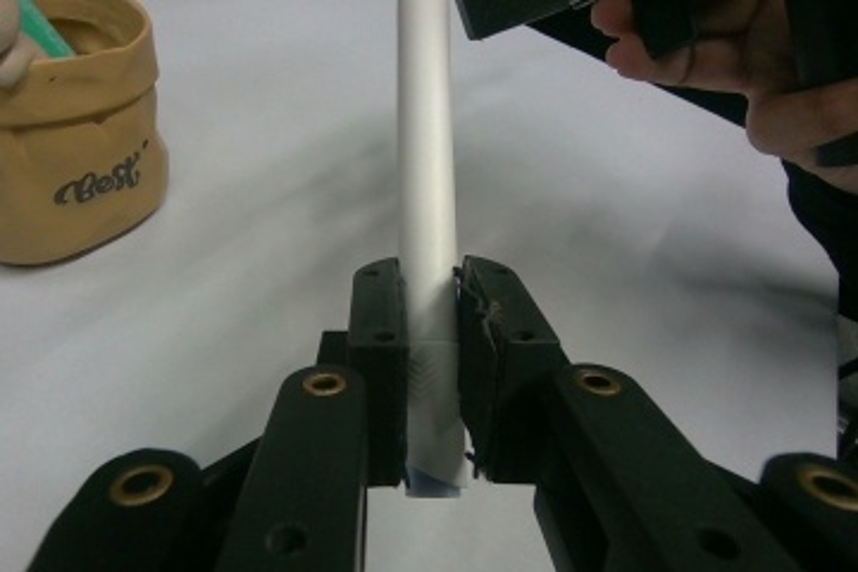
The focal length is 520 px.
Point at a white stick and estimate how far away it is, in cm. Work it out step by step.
Location: (427, 253)
Opposite edges: (398, 248), (456, 246)
Size in pixels = sqrt((456 - 398)^2 + (248 - 246)^2) = 58 px
Real size: about 1.0 cm
Depth = focal length * real size / size in pixels = 520 * 1.0 / 58 = 9.0 cm
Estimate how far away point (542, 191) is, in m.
0.309
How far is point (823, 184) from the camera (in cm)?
22.9
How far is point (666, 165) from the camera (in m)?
0.369
